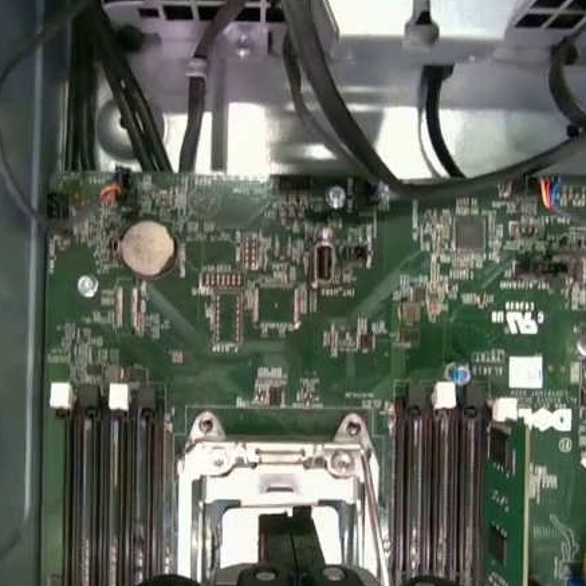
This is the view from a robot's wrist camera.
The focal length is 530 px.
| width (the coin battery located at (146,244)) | 2.0 cm |
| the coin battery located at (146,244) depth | 19.8 cm |
